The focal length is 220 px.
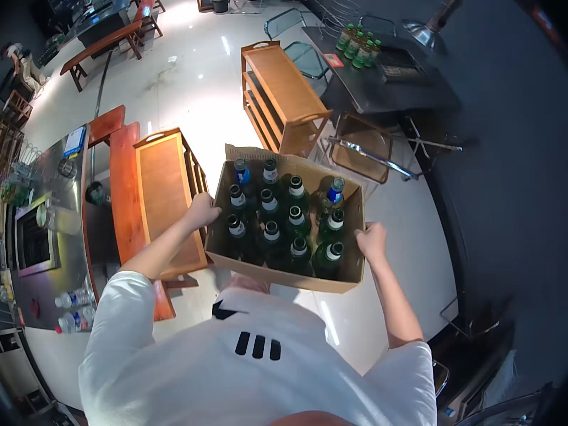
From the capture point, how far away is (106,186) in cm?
115.6

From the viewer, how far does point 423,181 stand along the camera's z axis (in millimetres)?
1740

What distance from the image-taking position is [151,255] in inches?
13.23

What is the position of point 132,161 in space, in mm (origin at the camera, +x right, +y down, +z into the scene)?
(-878, -297, 1018)

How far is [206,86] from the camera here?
1624mm

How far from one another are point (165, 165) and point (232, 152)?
57.6 cm

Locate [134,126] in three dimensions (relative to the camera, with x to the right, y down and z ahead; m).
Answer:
(-0.936, -0.543, 1.055)

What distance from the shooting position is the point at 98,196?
3.710 ft

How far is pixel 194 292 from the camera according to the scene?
134.0 cm

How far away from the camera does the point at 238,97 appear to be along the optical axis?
162.9 centimetres

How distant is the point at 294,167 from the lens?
1.745 ft

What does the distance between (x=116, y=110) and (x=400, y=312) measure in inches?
72.18

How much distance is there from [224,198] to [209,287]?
1.045 metres

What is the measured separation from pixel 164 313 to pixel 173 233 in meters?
0.807

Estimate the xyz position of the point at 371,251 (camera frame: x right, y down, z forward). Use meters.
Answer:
(0.177, 0.078, 0.411)

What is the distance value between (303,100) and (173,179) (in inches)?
29.21

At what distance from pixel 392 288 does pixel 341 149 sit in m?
1.500

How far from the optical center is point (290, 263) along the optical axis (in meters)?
0.643
